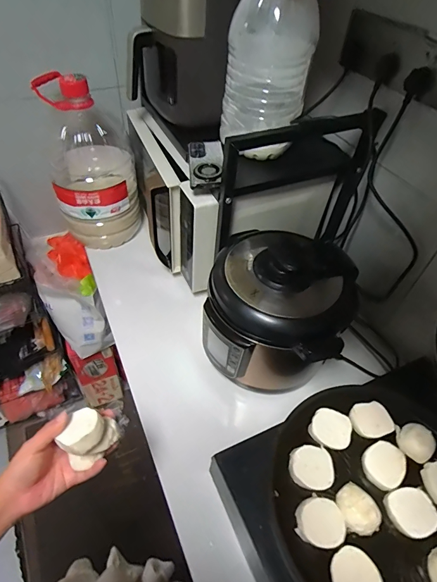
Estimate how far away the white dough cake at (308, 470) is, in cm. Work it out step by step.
Edge pixels: (311, 444), (311, 490)
True span ~ 6.9 cm
Span in the image = 490 - 444 = 46 px
Focal length ~ 350 px
Depth = focal length * true span / span in the image = 350 * 6.9 / 46 = 52.5 cm
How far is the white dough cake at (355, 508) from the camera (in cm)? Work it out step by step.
Edge pixels: (348, 482), (371, 535)
True span ~ 8.0 cm
Span in the image = sqrt((371 - 348)**2 + (535 - 482)**2) = 58 px
Depth = focal length * true span / span in the image = 350 * 8.0 / 58 = 48.3 cm
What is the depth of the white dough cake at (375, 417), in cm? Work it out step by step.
Edge pixels: (350, 420), (393, 420)
True span ~ 7.1 cm
Span in the image = 393 - 350 = 43 px
Depth = focal length * true span / span in the image = 350 * 7.1 / 43 = 57.8 cm
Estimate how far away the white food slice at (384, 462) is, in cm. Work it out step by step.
Edge pixels: (383, 440), (384, 491)
True span ~ 7.8 cm
Span in the image = sqrt((384 - 383)**2 + (491 - 440)**2) = 51 px
Depth = focal length * true span / span in the image = 350 * 7.8 / 51 = 53.5 cm
